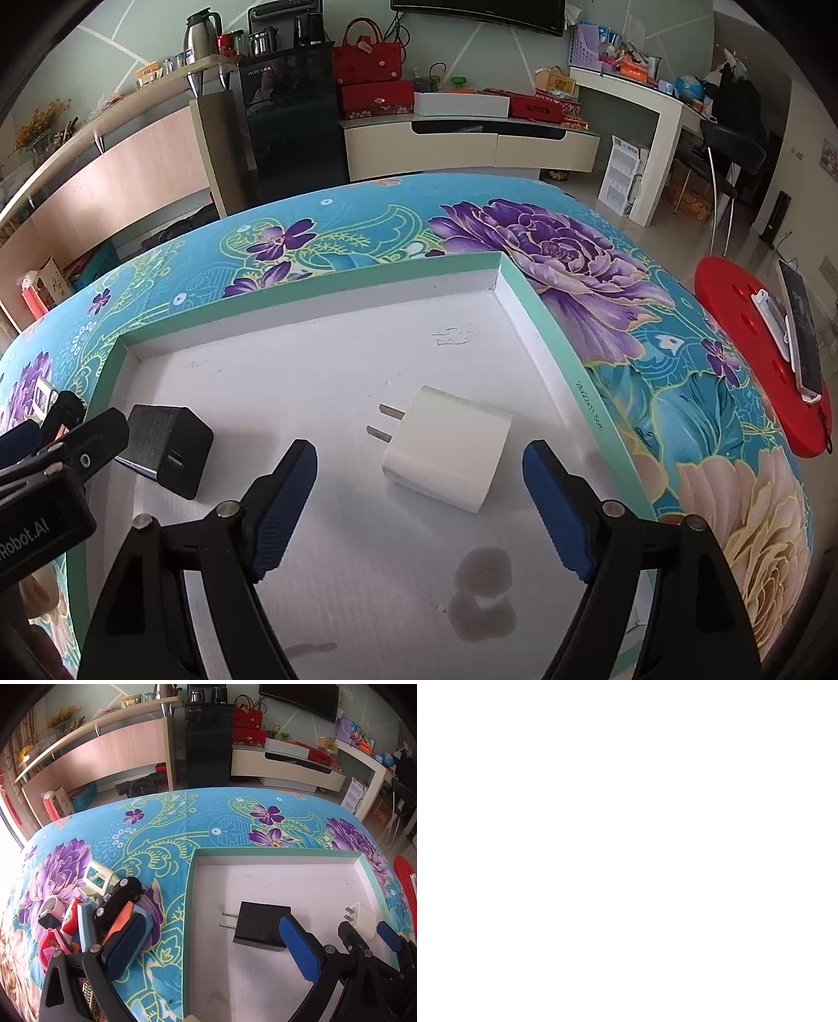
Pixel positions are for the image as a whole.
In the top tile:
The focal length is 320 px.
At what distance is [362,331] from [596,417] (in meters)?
0.140

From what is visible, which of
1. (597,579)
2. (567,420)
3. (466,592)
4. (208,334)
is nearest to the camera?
(597,579)

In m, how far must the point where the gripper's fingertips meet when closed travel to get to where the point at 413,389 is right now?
0.044

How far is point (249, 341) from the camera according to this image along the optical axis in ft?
0.627

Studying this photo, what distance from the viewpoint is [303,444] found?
0.341 feet

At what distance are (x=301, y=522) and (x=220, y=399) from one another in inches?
3.60

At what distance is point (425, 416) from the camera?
0.128m

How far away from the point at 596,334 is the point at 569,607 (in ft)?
0.534

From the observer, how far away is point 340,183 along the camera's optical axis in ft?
3.523

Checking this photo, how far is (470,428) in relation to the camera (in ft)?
0.407

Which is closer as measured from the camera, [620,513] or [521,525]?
[620,513]

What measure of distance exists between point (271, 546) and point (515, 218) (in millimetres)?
309

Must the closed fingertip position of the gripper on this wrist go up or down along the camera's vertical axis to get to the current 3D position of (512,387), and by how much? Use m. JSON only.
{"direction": "up", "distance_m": 0.022}

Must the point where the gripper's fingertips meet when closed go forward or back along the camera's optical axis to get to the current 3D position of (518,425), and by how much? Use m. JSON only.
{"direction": "forward", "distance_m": 0.024}

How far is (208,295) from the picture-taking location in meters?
0.224

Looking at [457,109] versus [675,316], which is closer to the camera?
[675,316]

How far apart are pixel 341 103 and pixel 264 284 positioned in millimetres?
1240

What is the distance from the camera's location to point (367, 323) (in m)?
0.198

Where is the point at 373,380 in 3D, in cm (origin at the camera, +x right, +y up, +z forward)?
(-2.4, -1.1, 17.2)

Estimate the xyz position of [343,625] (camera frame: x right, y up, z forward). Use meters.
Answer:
(-0.031, -0.109, 0.096)

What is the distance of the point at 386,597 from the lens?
104 mm

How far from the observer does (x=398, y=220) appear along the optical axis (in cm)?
27.3

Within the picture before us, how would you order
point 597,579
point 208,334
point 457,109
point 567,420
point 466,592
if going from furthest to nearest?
point 457,109
point 208,334
point 567,420
point 466,592
point 597,579

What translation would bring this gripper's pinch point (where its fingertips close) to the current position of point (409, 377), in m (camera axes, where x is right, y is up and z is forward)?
(-0.006, 0.027, 0.044)

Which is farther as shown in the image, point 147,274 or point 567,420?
point 147,274

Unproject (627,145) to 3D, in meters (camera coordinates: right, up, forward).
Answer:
(1.006, 1.024, 1.024)

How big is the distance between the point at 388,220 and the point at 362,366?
16.3 centimetres
